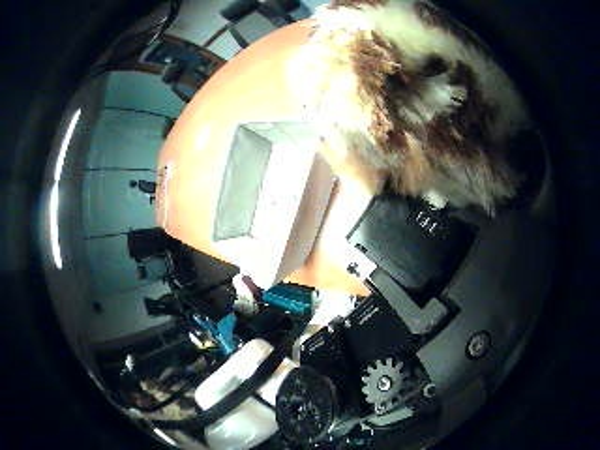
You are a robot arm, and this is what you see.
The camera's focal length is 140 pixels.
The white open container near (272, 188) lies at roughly 434 millimetres from the camera.
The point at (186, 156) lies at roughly 795 millimetres from the camera.
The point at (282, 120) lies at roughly 230 millimetres from the camera.
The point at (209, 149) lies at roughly 626 millimetres from the camera.
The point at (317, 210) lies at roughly 312 millimetres from the camera.
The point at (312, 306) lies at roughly 445 millimetres from the camera.
